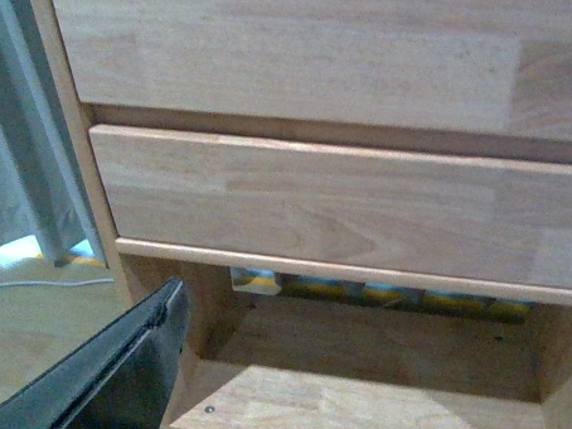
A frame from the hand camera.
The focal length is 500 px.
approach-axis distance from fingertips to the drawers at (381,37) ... 31.9 centimeters
